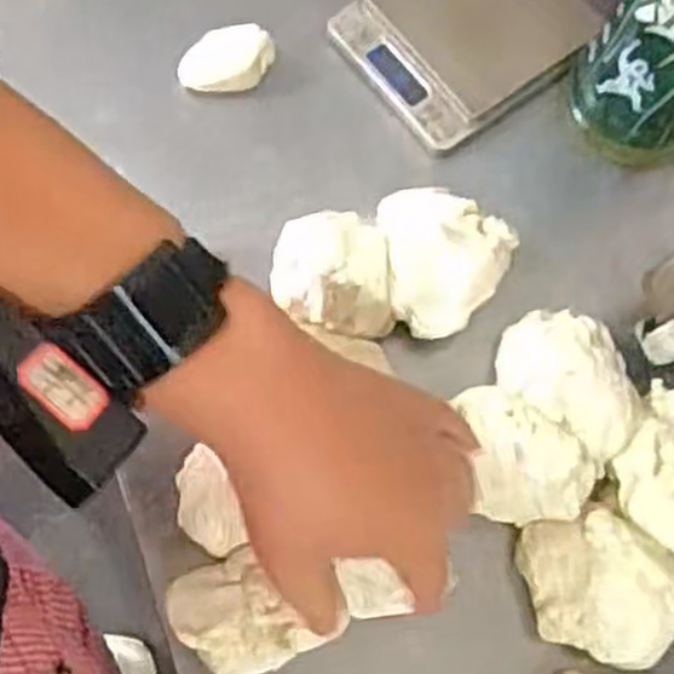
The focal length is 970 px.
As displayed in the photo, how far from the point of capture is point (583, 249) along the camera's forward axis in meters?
0.562

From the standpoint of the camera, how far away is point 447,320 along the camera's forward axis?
0.505 m

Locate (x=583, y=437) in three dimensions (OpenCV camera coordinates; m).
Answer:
(0.117, 0.050, 0.488)

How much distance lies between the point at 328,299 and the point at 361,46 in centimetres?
17.1

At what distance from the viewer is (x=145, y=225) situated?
1.115 ft

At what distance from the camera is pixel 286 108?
1.864 ft

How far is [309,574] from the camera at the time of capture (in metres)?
0.376

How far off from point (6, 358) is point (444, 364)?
275mm

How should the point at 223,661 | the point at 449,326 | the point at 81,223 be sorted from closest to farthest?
1. the point at 81,223
2. the point at 223,661
3. the point at 449,326

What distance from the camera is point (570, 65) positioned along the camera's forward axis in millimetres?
571

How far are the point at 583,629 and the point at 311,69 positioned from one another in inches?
13.20

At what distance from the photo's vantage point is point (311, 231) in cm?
50.7

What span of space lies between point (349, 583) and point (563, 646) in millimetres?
114

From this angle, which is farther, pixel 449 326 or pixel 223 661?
pixel 449 326

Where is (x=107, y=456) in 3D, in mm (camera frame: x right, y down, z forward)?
(-76, 40, 313)

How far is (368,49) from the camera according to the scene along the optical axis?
572 millimetres

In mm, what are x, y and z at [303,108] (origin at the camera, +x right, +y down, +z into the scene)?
(-22, -131, 570)

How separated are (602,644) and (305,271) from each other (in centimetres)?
22.5

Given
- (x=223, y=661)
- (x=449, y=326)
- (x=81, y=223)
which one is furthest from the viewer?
(x=449, y=326)

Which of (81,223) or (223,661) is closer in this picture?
(81,223)

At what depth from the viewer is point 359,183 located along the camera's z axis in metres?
0.566

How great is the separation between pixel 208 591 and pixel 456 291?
193 mm
